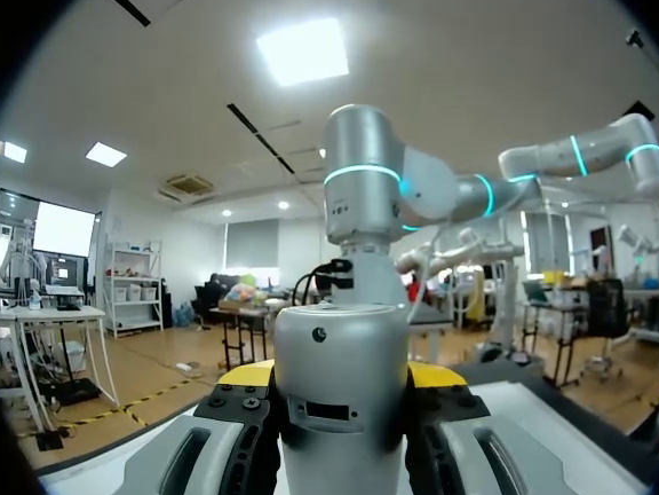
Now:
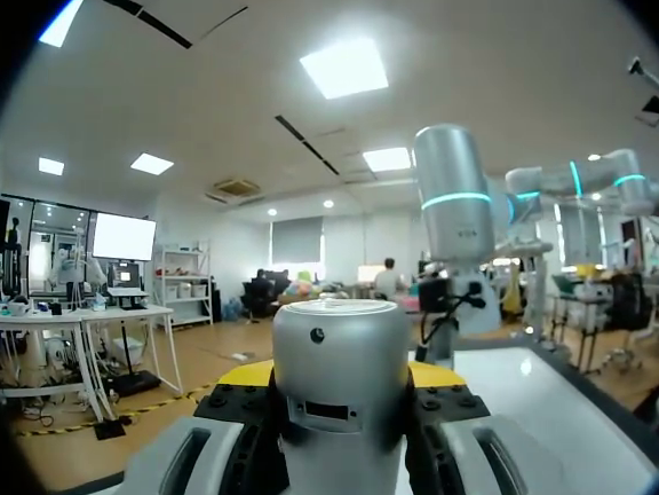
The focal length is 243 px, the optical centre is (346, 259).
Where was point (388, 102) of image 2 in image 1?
[347, 93]
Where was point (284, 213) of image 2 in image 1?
[239, 214]
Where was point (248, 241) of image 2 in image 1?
[202, 242]
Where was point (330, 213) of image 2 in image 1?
[285, 216]
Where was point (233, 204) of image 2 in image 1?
[187, 202]
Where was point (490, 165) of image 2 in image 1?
[456, 163]
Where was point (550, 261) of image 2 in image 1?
[520, 267]
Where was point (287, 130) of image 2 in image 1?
[240, 120]
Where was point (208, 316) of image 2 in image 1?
[158, 321]
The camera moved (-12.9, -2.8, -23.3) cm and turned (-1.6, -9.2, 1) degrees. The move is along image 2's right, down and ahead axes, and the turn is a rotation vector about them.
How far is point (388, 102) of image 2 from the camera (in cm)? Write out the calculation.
Match in image 1: (347, 93)
Lens distortion: too large to triangulate
Estimated depth ~ 202.3 cm
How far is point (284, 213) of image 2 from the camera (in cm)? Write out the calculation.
Match in image 1: (239, 214)
Lens distortion: too large to triangulate
Estimated depth ~ 533.2 cm
